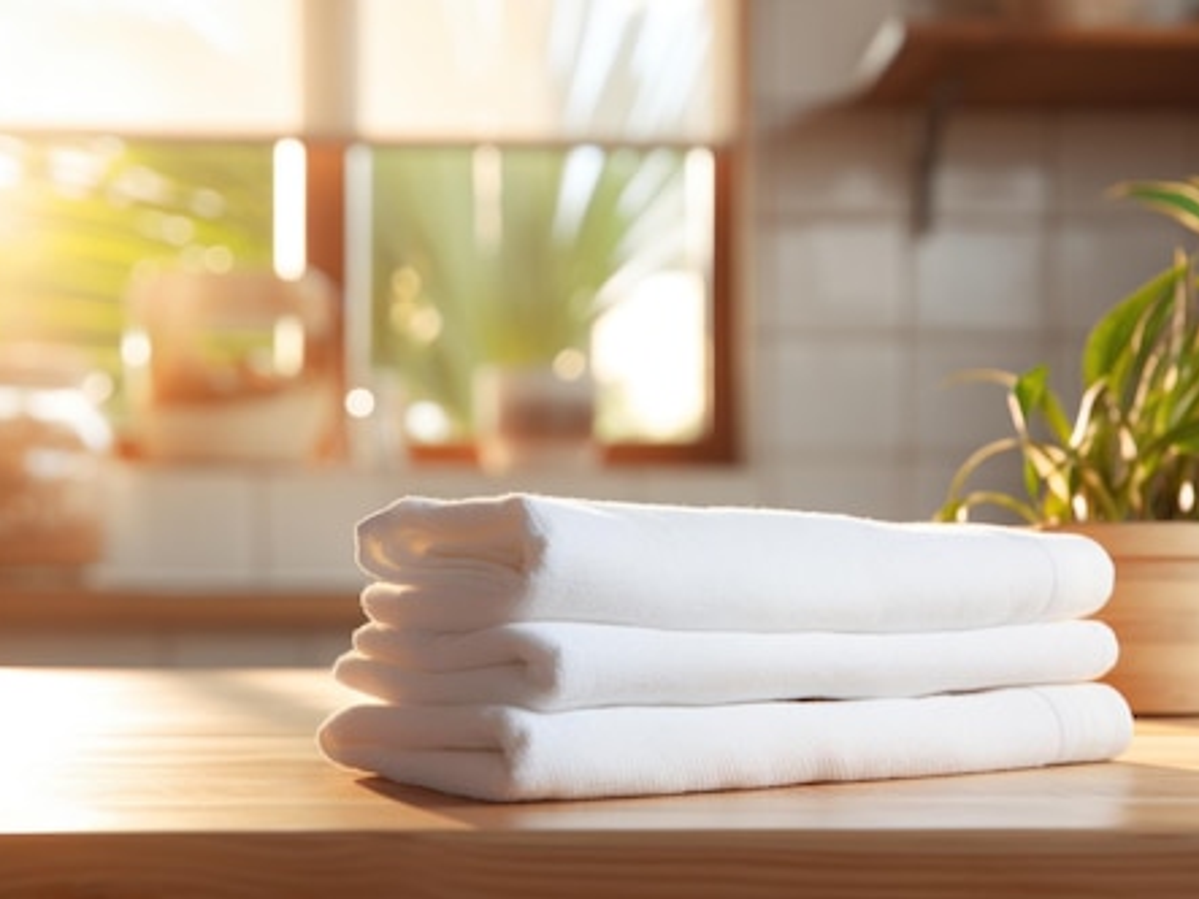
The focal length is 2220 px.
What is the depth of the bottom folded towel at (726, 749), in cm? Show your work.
Edge pixels: (323, 750), (1135, 729)
Physical size ≈ 26.0 cm
Size in pixels = √((1135 − 323)² + (750 − 729)²) = 812 px
Depth = focal length × physical size / size in pixels = 2220 × 26.0 / 812 = 71.1 cm
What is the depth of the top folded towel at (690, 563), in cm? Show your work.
Edge pixels: (361, 563), (1109, 563)
Physical size ≈ 24.4 cm
Size in pixels = 1109 − 361 = 748 px
Depth = focal length × physical size / size in pixels = 2220 × 24.4 / 748 = 72.4 cm
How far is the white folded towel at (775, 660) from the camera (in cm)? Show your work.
Edge pixels: (336, 670), (1111, 665)
Physical size ≈ 24.9 cm
Size in pixels = √((1111 − 336)² + (670 − 665)²) = 775 px
Depth = focal length × physical size / size in pixels = 2220 × 24.9 / 775 = 71.3 cm
